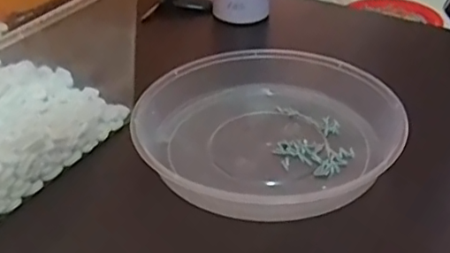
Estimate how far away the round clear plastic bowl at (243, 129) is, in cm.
50.9
